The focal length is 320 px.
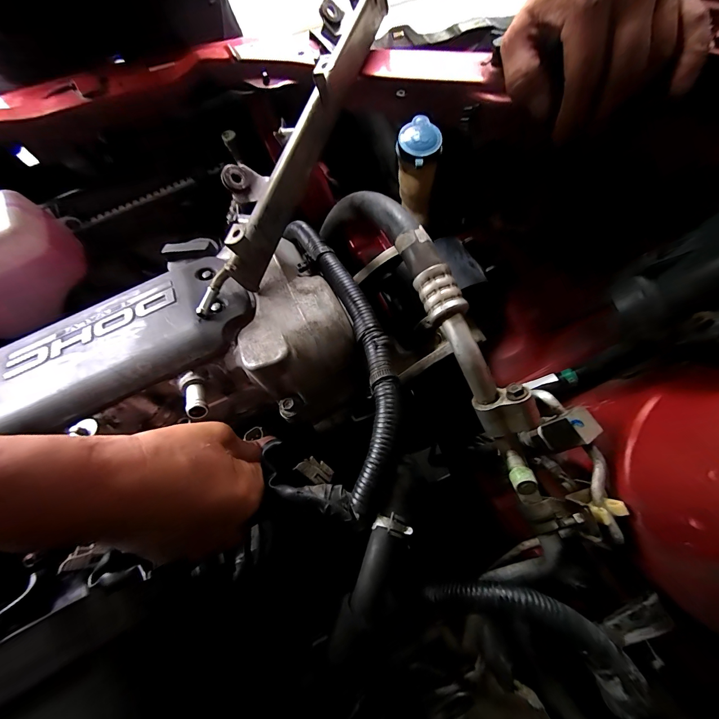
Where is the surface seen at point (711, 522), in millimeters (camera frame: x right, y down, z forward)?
(184, 85, 169)

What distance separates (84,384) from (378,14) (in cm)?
44.7

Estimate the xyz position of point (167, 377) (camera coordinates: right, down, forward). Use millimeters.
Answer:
(-148, 14, 249)

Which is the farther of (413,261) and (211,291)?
(211,291)

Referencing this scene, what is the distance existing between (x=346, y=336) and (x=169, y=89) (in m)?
0.387

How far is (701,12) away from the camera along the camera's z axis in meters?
0.196

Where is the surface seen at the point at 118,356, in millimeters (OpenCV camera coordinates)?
(-187, -2, 252)

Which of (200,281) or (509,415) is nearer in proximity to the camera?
(509,415)

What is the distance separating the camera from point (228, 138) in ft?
1.290

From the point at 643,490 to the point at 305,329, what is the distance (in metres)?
0.256

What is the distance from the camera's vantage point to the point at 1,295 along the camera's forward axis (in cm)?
36.7

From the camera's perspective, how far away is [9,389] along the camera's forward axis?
25.3cm

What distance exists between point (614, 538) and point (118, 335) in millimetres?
397

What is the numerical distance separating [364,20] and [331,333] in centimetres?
32.0

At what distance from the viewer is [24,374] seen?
0.848ft

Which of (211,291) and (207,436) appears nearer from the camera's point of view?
(207,436)

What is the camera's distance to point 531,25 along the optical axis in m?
0.232

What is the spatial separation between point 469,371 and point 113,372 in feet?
0.859

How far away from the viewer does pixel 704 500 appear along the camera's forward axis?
173mm

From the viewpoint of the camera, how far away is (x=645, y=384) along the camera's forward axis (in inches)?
10.24

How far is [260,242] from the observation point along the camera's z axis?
26.2cm
